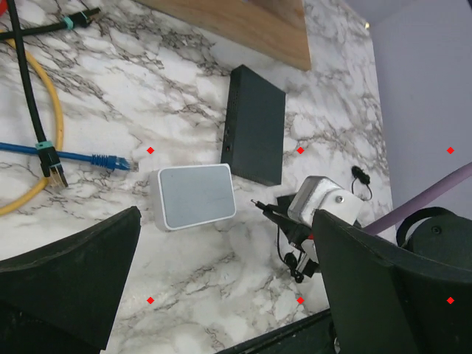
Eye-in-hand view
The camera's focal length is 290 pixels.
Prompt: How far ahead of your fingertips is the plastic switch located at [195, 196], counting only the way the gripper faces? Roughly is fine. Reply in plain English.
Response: Looks like 121 millimeters.

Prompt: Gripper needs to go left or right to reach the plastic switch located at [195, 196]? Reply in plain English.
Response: Looks like left.

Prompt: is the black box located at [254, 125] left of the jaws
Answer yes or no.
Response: No

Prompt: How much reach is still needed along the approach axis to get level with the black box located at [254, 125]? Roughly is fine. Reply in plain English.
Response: 246 millimeters.

